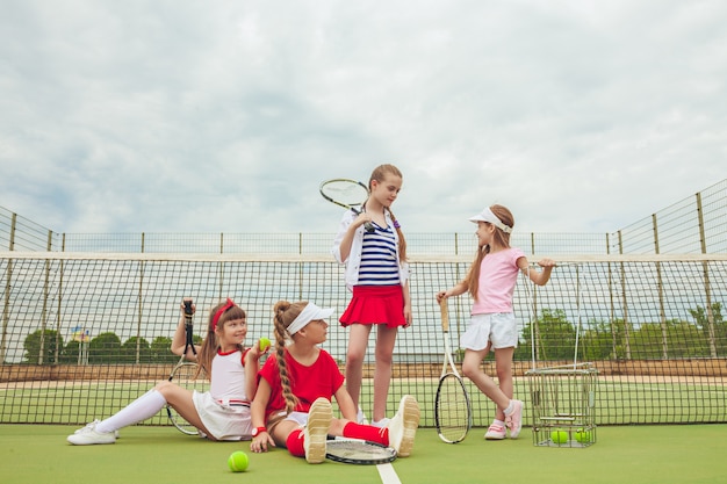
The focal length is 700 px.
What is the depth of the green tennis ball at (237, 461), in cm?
320.5
